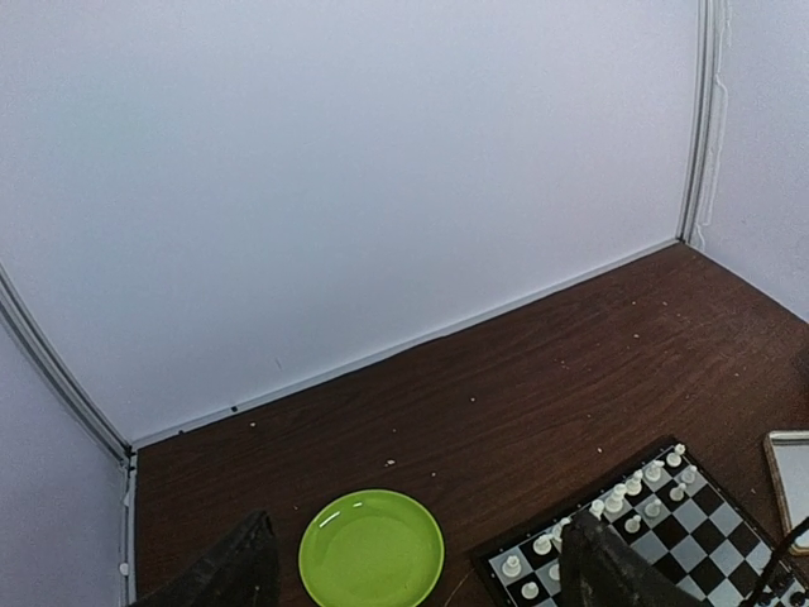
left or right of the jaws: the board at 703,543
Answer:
right
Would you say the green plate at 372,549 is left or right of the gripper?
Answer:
left
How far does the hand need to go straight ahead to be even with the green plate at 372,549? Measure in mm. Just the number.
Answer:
200
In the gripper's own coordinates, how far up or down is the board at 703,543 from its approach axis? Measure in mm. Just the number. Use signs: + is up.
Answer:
-258
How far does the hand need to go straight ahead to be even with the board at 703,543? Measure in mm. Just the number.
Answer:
141
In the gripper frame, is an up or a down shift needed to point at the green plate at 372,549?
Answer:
down
